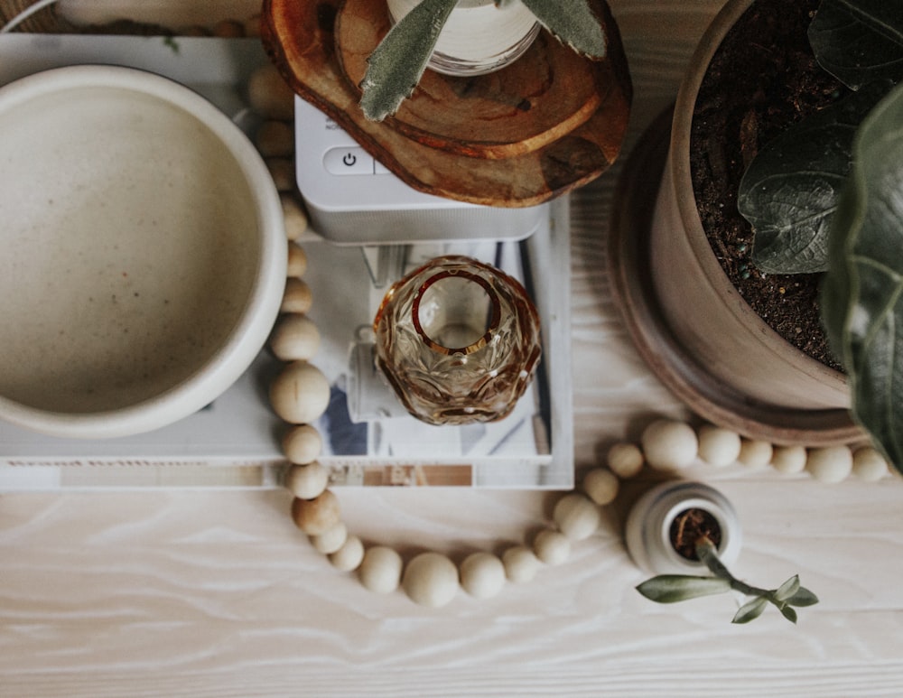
Determine the physical width of the wooden bead at (300, 393). Roughly is fine. Write numbers in words. -> three centimetres
What's the minimum gripper opening that fits around the small white ceramic pot at (662, 520)? Roughly is fine. Write numbers in words. -> five centimetres
Tell me how wide the clear glass vase at (458, 341) is. Roughly is fine. Write numbers in words. -> seven centimetres
